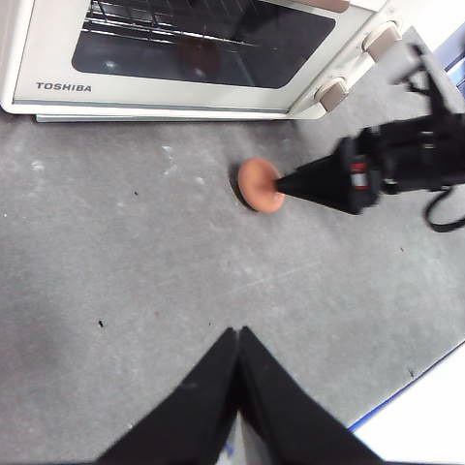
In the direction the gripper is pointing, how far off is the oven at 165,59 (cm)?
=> ~27.1 centimeters
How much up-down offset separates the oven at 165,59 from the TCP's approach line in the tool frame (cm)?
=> up 7.7 centimeters
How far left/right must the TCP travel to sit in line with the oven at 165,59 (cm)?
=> left 5.9 centimeters
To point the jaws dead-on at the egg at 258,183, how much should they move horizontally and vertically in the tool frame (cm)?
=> right 1.8 centimeters, down 3.6 centimeters
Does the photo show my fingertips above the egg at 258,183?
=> no
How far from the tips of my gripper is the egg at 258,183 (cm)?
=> ~32.7 centimeters
